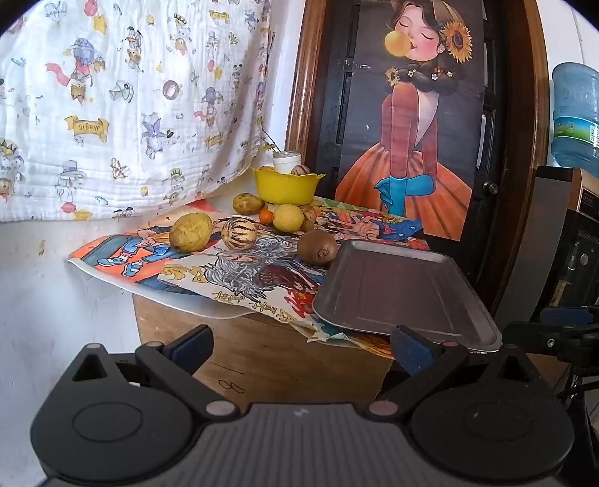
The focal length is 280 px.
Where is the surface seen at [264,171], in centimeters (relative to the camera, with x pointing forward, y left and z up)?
(73.1, 10.4, 24.2)

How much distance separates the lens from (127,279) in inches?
10.48

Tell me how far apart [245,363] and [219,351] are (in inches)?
1.81

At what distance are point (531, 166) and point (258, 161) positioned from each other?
0.98m

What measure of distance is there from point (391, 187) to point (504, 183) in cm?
53.0

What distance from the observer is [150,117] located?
33.5cm

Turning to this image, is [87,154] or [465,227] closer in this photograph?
[87,154]

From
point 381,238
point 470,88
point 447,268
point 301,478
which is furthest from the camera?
point 470,88

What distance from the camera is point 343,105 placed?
100.8cm

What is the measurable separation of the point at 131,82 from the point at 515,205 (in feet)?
3.96

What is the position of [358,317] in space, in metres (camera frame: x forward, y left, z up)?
(0.274, -0.057, -0.059)

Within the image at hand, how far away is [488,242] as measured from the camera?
104.5 centimetres

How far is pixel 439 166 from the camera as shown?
1016 millimetres

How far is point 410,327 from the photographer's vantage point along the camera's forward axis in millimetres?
265

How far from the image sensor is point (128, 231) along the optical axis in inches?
15.67

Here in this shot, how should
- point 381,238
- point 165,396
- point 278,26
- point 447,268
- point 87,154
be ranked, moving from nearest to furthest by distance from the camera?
point 165,396
point 87,154
point 447,268
point 381,238
point 278,26

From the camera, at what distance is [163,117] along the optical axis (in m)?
0.36

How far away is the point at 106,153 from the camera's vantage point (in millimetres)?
281

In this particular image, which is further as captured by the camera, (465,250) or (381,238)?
(465,250)

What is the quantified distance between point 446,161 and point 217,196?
3.025ft

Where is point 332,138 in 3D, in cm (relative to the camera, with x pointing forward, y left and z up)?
(106.3, -12.5, 50.1)

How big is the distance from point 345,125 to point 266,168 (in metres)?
0.47

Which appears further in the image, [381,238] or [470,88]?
[470,88]
